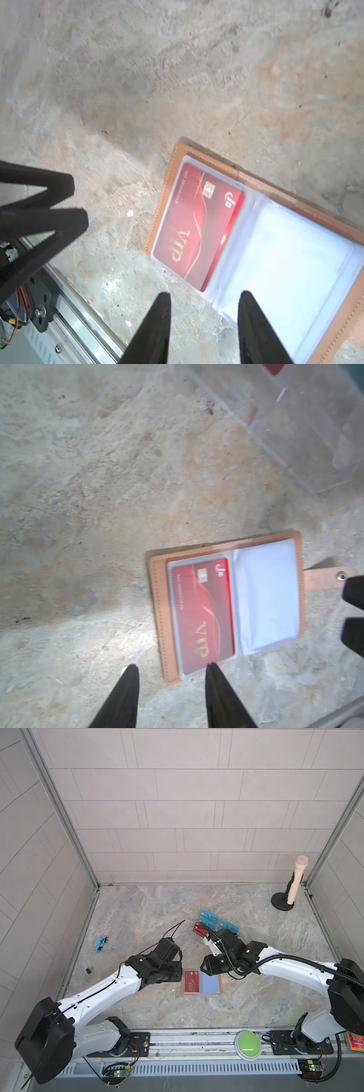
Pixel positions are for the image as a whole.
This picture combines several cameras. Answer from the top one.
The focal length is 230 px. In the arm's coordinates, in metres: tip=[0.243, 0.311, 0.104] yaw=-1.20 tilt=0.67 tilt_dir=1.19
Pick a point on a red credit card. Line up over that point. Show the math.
Red credit card: at (196, 226)
Going straight down, the gripper lands at: (257, 242)
Gap right in the image: about -0.052 m
Gap up in the image: about 0.005 m
Image right, in the arm's axes = (cos(yaw), sin(yaw)) = (cos(-1.20), sin(-1.20)) = (0.362, -0.932)
Image up, in the arm's axes = (-sin(yaw), cos(yaw)) = (0.932, 0.362)
Move = gap right * image right + gap up * image up = -0.052 * (0.362, -0.932) + 0.005 * (0.932, 0.362) = (-0.014, 0.050) m
New position = tip + move = (0.243, 0.311) + (-0.014, 0.050) = (0.229, 0.361) m
Distance to move = sqrt((-0.014)^2 + 0.050^2) = 0.052 m
Already lined up (within 0.02 m)? 0.052 >= 0.02, so no
